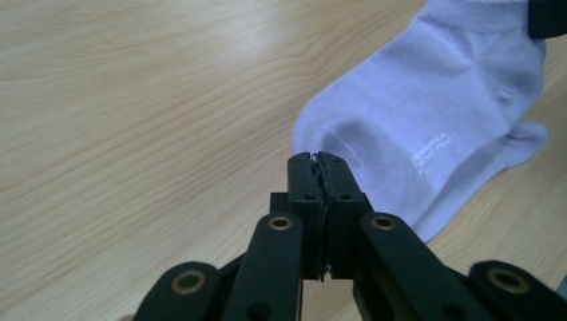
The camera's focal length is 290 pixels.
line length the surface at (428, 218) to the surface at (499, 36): 4.5 inches
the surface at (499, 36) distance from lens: 6.2 inches
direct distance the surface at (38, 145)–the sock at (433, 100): 10.3 inches
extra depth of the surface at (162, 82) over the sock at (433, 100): 3.1 inches
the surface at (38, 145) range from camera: 8.0 inches
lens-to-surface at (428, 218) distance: 7.6 inches
